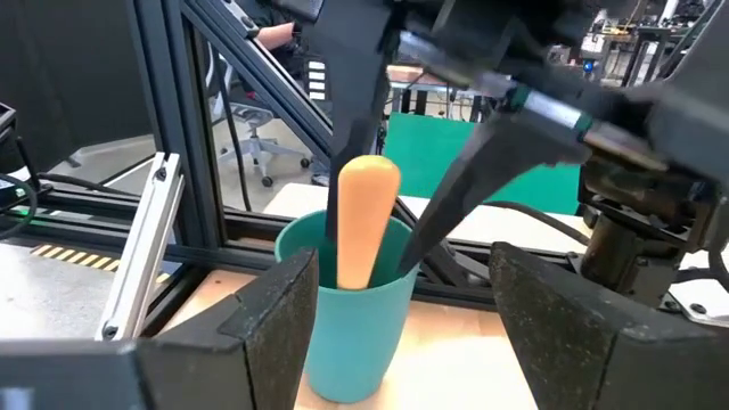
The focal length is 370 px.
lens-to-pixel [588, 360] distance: 6 cm.
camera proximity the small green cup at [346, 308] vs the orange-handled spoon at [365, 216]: The orange-handled spoon.
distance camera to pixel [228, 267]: 34 cm.
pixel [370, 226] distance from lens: 14 cm.
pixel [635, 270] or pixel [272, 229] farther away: Pixel [272, 229].
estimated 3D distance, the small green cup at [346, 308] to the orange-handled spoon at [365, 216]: 6 cm.
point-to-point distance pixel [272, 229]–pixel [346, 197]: 26 cm.
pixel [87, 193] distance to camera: 42 cm.
